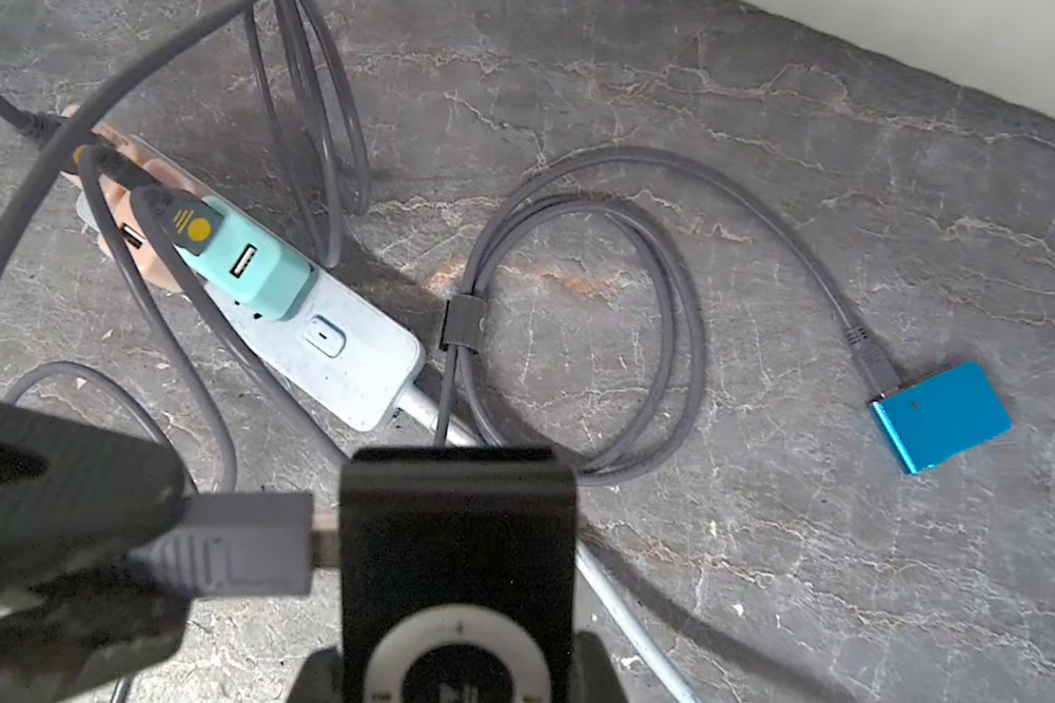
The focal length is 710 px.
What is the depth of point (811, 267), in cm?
29.5
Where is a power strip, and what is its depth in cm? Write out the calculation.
Position in the image: (335, 348)
Opposite edges: (281, 376), (345, 286)
Apparent size = √((345 - 281)² + (376 - 286)²) = 110 px
Actual size ≈ 4.4 cm
Depth = focal length · actual size / apparent size = 710 · 4.4 / 110 = 28.4 cm
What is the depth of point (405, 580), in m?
0.08
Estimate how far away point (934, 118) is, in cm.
30.2
